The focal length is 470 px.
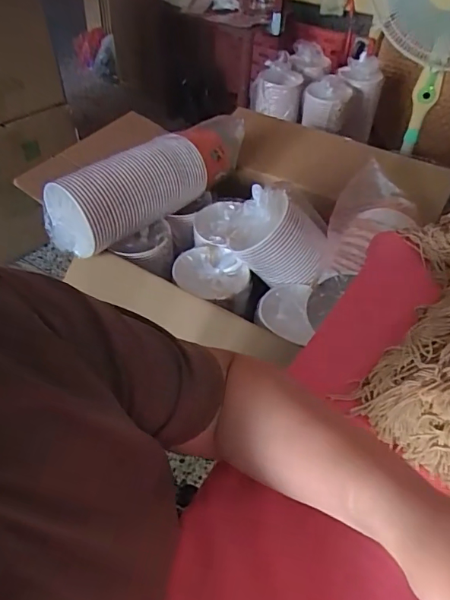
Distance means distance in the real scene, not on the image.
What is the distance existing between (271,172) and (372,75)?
945mm

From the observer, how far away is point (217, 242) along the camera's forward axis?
108.2cm

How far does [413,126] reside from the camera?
1499mm

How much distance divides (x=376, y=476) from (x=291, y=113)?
1.802 meters

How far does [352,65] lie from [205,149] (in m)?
1.059

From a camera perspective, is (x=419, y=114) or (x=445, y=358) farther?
(x=419, y=114)

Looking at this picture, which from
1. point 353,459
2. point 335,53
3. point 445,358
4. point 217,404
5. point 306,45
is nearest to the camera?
point 353,459

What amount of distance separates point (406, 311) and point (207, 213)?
71.8 cm

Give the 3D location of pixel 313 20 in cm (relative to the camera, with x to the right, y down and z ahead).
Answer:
(43.5, -137.2, 230.6)

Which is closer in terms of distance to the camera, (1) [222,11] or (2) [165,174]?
(2) [165,174]

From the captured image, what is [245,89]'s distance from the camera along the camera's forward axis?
2.395m

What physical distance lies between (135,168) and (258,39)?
1626 millimetres

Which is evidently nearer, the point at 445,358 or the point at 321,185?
the point at 445,358

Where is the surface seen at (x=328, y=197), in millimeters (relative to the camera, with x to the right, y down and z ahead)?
(275, -273, 1244)

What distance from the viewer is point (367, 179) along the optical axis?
3.428 feet

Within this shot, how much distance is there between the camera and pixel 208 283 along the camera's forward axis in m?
1.023

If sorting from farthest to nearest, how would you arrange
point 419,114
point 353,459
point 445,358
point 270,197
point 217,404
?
point 419,114 → point 270,197 → point 445,358 → point 217,404 → point 353,459

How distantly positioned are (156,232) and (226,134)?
314mm

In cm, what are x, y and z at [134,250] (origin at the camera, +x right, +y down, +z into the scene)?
(-20.8, -11.4, 107.8)

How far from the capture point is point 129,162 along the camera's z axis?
1039 mm

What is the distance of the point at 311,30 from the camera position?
92.67 inches

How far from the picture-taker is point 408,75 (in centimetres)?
217.3

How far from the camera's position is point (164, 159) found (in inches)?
41.91
